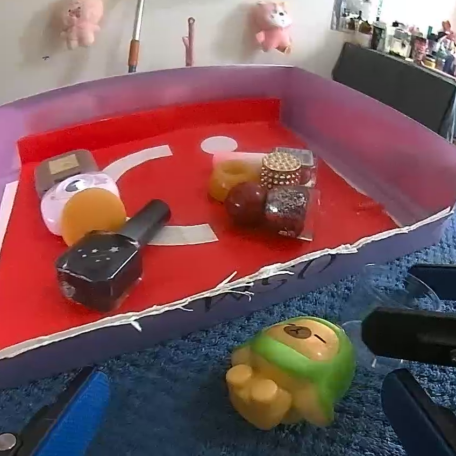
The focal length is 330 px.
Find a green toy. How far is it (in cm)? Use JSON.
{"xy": [293, 371], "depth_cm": 10.2}
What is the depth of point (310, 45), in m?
1.226
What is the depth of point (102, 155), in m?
0.256
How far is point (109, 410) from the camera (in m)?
0.117
